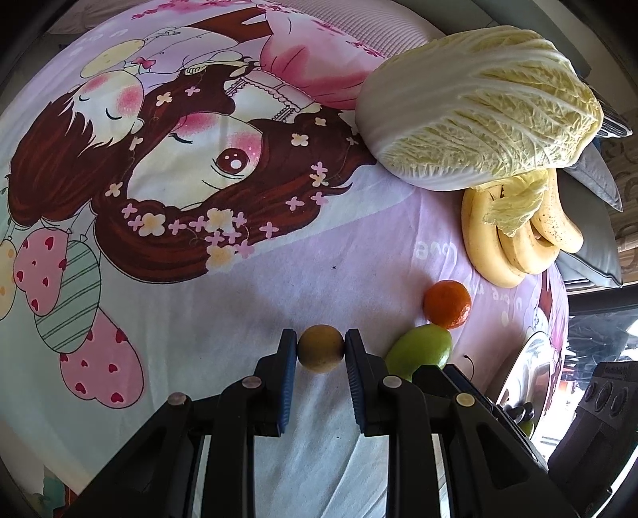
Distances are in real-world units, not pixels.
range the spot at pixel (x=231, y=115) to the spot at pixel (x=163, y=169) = 6.1 cm
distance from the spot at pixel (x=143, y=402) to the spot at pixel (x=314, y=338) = 10.9 cm
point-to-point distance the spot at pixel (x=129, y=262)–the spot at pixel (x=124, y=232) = 1.9 cm
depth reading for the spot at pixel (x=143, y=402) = 10.0 cm
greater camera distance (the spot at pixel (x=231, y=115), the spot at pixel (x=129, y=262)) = the spot at pixel (x=231, y=115)
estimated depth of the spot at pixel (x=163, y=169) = 12.1 cm
